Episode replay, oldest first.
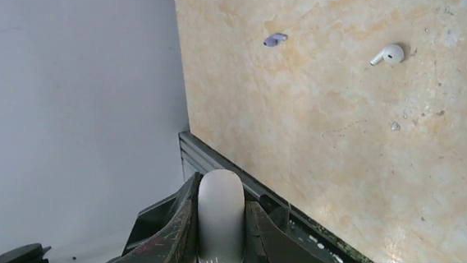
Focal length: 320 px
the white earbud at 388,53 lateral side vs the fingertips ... Right
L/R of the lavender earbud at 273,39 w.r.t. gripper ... Right
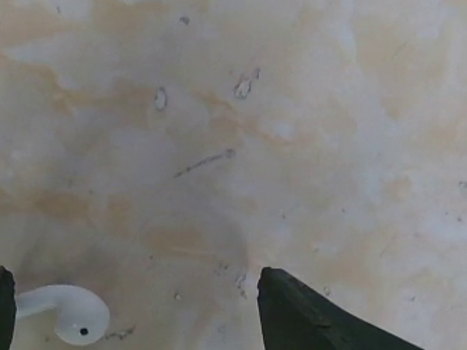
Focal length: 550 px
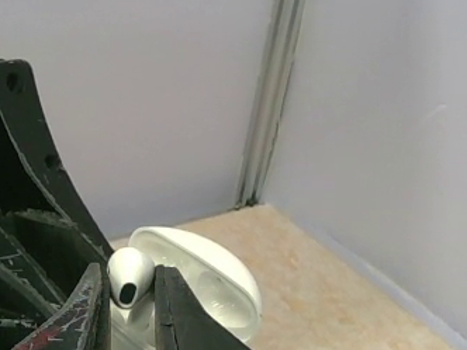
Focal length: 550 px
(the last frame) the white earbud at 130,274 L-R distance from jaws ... Left 0.2 cm
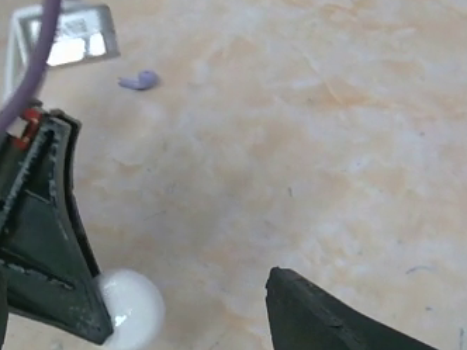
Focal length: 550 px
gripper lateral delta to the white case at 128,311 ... Left 1.0 cm
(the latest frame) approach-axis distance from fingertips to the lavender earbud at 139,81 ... 30.3 cm
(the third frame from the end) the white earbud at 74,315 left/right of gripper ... Left
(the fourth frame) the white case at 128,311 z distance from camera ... 29.8 cm
